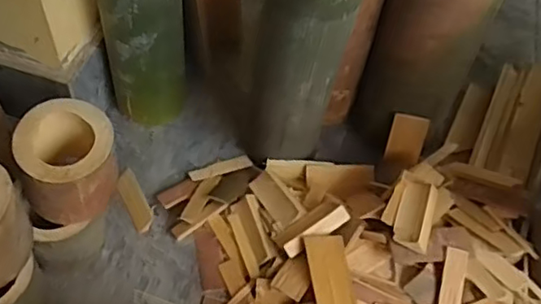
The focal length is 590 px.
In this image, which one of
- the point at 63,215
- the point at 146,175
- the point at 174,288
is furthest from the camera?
the point at 146,175

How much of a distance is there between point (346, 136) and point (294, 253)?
19.7 centimetres

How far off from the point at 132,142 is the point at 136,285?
18.1 centimetres

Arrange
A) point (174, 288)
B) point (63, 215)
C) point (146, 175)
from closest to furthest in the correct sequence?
point (63, 215)
point (174, 288)
point (146, 175)

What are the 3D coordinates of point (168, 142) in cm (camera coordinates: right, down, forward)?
(-12.4, -1.1, 70.4)

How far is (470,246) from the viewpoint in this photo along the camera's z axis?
584 millimetres

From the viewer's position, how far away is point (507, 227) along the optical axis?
606mm

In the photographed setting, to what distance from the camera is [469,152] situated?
0.711 metres

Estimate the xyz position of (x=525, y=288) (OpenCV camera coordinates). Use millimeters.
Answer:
(221, 119, 591)

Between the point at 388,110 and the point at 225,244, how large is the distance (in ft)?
0.750

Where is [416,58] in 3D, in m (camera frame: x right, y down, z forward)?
(0.137, -0.092, 0.597)

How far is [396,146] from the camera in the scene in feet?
2.218

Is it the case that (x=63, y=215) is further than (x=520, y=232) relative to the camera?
No

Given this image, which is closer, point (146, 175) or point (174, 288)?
point (174, 288)

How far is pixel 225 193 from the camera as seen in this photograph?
64.5 cm

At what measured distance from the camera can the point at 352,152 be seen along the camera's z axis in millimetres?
731

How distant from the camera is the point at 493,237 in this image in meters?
0.593

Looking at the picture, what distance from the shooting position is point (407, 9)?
0.575 m

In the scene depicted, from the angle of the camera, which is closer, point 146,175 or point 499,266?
point 499,266

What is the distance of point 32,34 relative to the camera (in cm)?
59.4

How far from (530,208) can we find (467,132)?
0.425ft

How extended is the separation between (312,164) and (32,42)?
339mm

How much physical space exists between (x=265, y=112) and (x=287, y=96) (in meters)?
0.036
